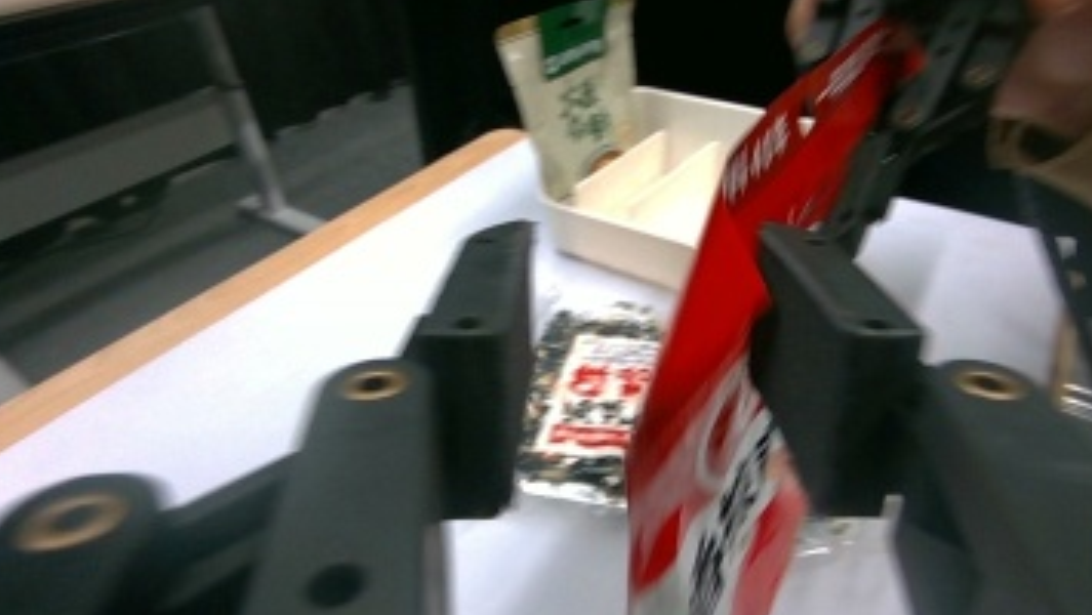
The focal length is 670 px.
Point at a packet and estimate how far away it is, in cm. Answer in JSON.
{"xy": [567, 44], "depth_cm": 48.8}
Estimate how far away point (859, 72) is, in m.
0.19
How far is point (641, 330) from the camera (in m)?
0.43
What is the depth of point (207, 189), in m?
2.15
